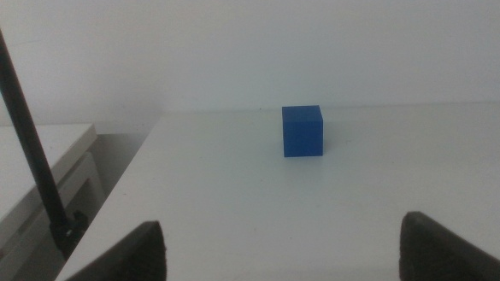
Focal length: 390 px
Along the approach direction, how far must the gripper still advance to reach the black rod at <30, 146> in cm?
about 32.4 cm
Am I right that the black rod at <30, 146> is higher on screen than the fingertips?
yes
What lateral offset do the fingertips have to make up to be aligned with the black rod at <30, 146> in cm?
left 28.6 cm
